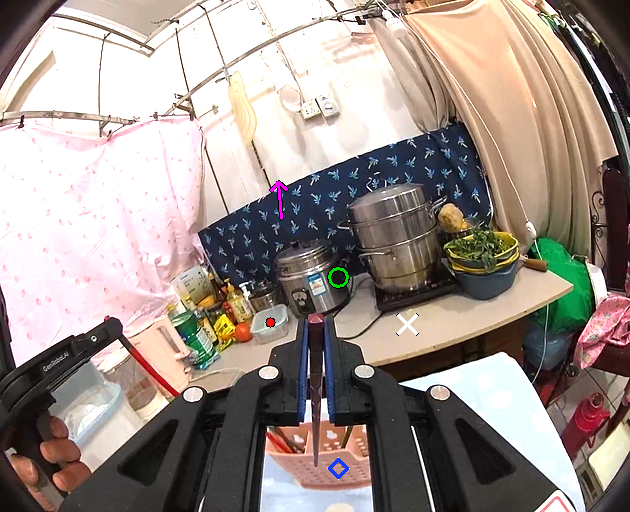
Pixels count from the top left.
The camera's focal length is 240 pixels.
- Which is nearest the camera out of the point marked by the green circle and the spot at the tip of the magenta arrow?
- The point marked by the green circle.
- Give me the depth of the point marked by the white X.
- 669 mm.
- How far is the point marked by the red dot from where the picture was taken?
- 876 mm.
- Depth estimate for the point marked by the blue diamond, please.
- 269 mm.
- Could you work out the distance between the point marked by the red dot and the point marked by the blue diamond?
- 647 mm.
